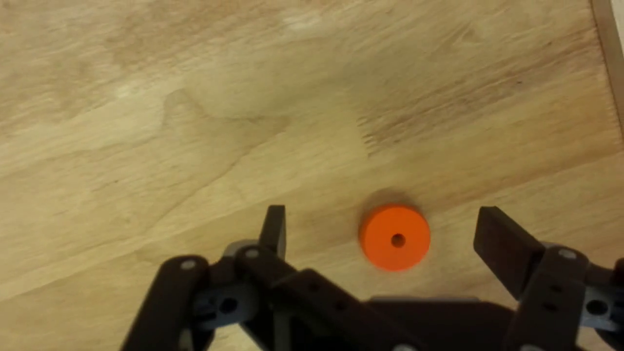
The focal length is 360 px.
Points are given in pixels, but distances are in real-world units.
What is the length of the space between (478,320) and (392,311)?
0.069ft

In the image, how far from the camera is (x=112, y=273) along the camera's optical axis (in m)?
0.198

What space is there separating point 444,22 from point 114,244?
0.694 feet

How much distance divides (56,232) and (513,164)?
0.251 meters

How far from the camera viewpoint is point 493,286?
8.03 inches

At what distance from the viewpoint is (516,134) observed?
192mm

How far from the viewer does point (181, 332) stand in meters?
0.082

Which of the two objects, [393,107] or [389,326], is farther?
[393,107]

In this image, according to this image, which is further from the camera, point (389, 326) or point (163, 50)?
point (163, 50)

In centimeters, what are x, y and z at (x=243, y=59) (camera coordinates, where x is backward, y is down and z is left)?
(-18.4, -6.0, 3.6)

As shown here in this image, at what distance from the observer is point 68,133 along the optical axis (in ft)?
0.615

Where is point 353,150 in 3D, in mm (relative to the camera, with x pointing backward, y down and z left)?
(-191, -14, -21)

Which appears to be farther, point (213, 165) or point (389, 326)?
point (213, 165)

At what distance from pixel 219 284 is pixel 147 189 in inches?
4.15

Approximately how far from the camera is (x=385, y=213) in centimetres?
18.6

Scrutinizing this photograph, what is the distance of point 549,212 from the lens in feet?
0.652

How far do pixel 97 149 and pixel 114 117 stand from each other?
0.78 inches

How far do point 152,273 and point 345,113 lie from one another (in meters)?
0.137

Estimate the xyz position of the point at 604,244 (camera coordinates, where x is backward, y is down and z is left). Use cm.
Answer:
(-20.2, 3.8, -16.4)

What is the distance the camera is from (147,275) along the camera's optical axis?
0.199m

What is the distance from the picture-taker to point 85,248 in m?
0.196
